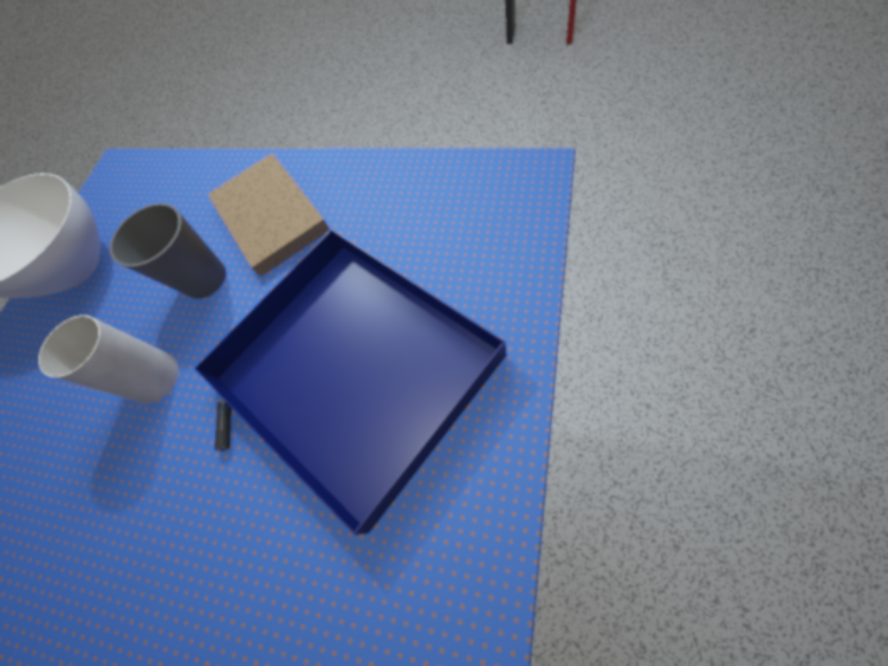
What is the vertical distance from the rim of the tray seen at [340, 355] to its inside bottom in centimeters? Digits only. 3.6
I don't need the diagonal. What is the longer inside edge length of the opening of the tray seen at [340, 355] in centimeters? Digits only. 24.5
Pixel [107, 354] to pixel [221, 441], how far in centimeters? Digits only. 13.5
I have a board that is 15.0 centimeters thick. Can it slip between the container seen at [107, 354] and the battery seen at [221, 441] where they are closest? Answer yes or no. No
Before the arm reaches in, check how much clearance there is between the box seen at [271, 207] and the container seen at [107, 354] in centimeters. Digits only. 13.8
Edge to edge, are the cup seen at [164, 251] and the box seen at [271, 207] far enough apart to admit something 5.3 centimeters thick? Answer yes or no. No
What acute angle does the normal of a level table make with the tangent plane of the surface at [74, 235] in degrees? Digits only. 11
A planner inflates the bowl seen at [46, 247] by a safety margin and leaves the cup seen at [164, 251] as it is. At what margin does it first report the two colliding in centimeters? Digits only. 8.9
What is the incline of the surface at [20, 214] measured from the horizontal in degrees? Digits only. 67
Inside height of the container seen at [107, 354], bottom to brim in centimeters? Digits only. 9.8
